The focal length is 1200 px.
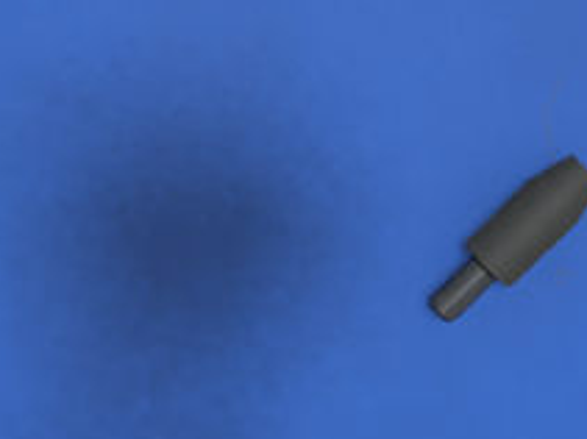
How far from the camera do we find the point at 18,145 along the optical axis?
7.40 inches

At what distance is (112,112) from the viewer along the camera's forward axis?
0.187m

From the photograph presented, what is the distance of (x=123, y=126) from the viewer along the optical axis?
0.614ft

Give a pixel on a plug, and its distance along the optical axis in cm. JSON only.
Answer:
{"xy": [518, 234], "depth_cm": 18.1}

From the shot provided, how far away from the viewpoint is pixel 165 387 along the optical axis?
0.648ft
